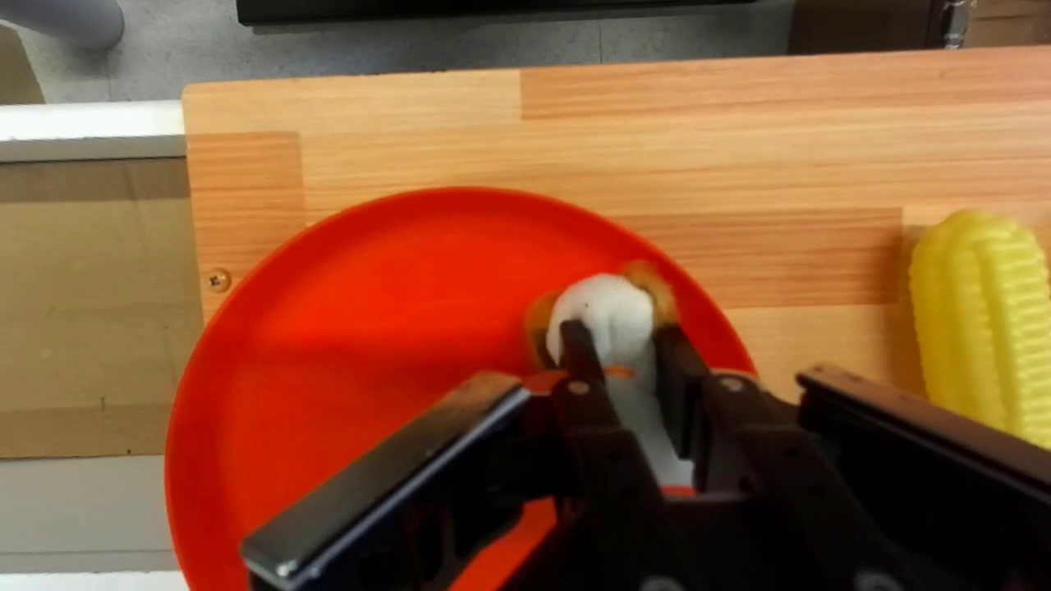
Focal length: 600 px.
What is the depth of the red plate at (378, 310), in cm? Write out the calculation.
Actual size ≈ 16.0 cm
Edge pixels: (165, 455), (652, 246)
Size in the image = √((652 − 165)² + (455 − 246)²) = 530 px
Depth = focal length × actual size ÷ size in the image = 600 × 16.0 ÷ 530 = 18.1 cm
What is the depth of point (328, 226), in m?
0.175
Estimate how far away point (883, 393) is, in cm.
12.1
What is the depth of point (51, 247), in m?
0.296
